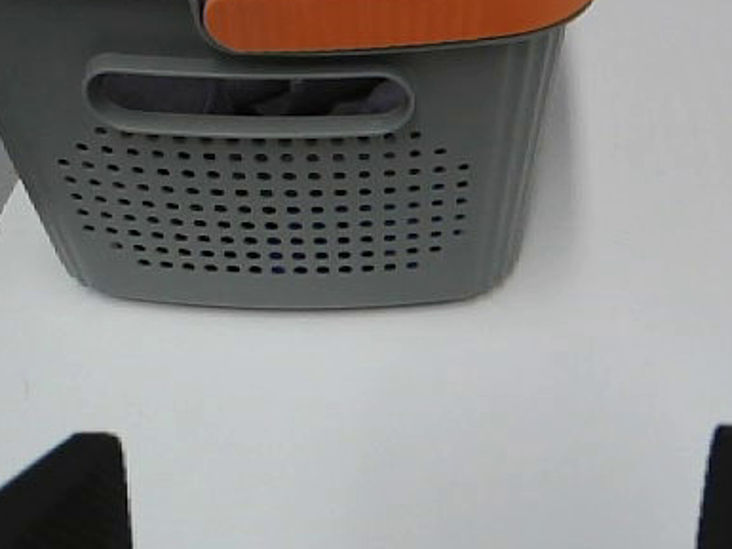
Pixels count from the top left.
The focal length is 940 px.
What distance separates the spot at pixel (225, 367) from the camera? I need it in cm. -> 44.3 cm, roughly.
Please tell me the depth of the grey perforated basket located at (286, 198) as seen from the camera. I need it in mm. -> About 392 mm from the camera.
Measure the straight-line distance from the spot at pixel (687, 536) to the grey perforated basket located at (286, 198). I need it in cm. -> roughly 21.5 cm
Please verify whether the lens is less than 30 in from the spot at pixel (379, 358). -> yes
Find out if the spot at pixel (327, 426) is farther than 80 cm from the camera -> no
